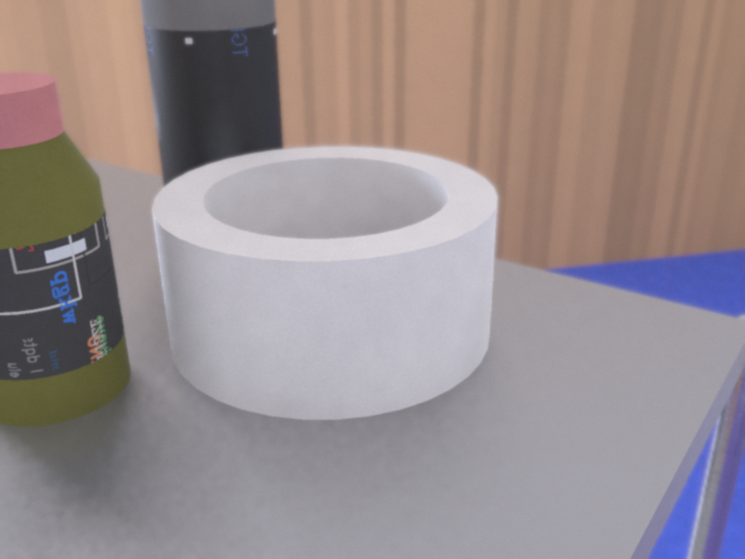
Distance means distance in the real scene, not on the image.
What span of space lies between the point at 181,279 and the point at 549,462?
0.110 metres

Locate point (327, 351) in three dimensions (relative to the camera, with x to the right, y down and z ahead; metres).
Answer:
(-0.012, 0.019, 0.210)

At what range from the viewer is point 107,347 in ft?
0.733

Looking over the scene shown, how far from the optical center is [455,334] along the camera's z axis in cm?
22.6

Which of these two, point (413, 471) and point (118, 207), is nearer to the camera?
point (413, 471)

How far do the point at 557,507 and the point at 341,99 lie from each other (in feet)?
10.918

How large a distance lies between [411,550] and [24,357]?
0.370ft

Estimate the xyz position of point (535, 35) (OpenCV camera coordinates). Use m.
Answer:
(0.716, -1.067, 3.471)

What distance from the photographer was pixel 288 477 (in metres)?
0.198

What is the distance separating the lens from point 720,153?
12.855 feet

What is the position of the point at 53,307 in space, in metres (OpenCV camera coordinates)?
(-0.083, 0.007, 0.206)

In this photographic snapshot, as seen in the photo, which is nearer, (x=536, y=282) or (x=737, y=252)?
(x=536, y=282)

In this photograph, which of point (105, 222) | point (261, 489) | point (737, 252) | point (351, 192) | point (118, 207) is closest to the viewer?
point (261, 489)

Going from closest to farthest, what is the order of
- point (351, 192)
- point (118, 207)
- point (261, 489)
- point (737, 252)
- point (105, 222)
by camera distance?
point (261, 489), point (105, 222), point (351, 192), point (118, 207), point (737, 252)

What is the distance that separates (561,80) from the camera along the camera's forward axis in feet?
11.753

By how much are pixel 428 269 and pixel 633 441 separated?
0.071 m

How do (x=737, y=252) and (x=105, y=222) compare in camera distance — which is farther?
(x=737, y=252)

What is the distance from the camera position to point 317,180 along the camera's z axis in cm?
28.4

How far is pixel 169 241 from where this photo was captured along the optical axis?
0.721 feet

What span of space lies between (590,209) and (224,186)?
3.814 meters

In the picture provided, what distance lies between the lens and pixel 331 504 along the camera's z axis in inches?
7.42

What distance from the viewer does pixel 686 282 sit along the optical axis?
3.831 metres

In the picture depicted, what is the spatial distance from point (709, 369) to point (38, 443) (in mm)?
195
